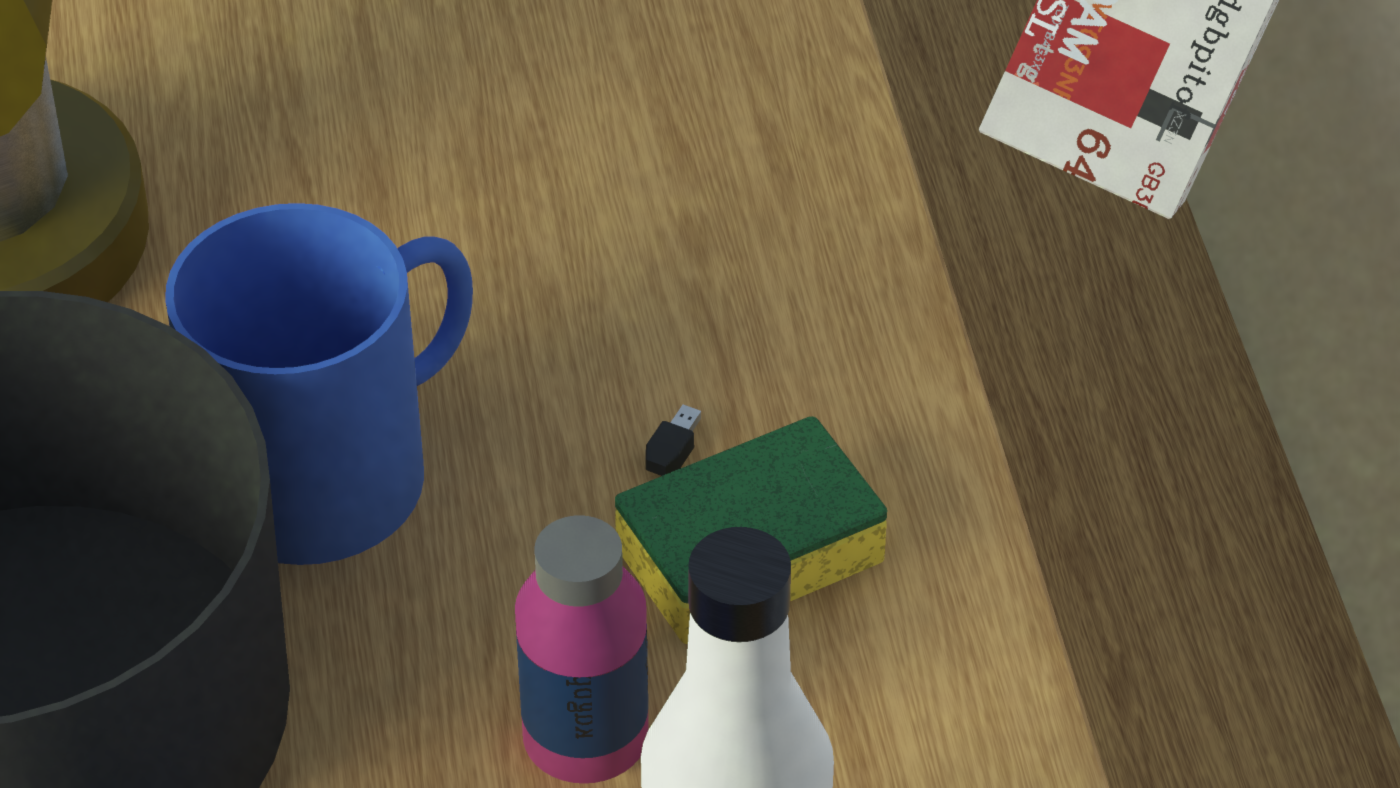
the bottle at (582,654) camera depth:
1.19 metres
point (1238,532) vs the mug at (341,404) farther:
point (1238,532)
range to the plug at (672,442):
1.34 metres
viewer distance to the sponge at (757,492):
1.30 metres
